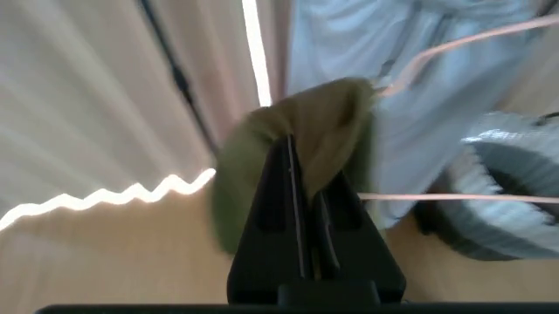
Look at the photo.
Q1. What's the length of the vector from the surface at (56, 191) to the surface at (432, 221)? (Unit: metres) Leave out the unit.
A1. 1.67

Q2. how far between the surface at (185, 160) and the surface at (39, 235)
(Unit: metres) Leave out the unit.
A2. 0.79

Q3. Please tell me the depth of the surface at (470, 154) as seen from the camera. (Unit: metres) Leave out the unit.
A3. 0.87

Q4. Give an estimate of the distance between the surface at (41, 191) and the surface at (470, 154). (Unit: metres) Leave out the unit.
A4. 1.73

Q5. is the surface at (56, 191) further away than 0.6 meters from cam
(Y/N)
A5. Y

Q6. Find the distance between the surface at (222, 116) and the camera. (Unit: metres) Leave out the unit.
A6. 1.04

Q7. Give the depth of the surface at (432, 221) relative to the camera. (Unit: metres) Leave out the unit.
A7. 1.18

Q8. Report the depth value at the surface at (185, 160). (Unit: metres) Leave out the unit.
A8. 1.23

